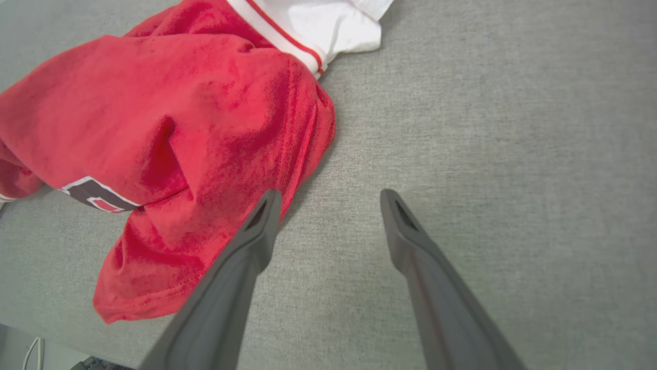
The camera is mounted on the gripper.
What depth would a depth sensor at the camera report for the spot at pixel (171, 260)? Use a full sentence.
The spot at pixel (171, 260) appears at a camera distance of 152 mm.
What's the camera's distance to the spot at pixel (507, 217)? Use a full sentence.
The spot at pixel (507, 217) is at a depth of 135 mm.
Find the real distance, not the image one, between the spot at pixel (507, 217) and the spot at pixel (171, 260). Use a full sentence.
The straight-line distance between the spot at pixel (507, 217) and the spot at pixel (171, 260) is 198 mm.
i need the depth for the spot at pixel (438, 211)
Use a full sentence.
The spot at pixel (438, 211) appears at a camera distance of 142 mm.
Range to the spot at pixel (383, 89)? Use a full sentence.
The distance from the camera to the spot at pixel (383, 89) is 160 mm.
